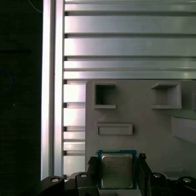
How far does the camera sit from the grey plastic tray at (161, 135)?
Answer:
259mm
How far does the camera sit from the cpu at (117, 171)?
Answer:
156mm
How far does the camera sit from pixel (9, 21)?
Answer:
1211mm
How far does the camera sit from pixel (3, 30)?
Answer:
1211mm
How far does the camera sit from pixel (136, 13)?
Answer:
283mm
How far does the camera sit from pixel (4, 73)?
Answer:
1188mm
